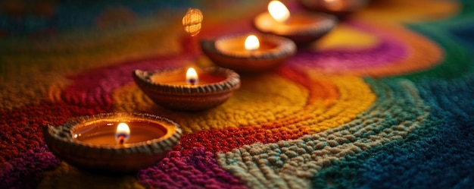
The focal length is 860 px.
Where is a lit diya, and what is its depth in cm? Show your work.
Position in the image: (113, 142)
Edges: (47, 143), (179, 139)
Apparent size = sqrt((179 - 47)^2 + (143 - 139)^2) = 132 px
Real size ≈ 7.2 cm
Distance from the camera = focal length * real size / apparent size = 860 * 7.2 / 132 = 46.9 cm
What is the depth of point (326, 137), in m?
0.541
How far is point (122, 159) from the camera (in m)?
0.458
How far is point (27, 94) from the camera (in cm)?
61.4
